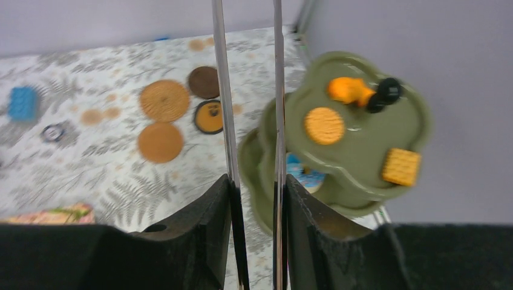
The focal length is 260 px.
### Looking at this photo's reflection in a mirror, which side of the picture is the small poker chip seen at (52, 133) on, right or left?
Right

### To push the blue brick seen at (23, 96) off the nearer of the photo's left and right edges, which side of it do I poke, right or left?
Right

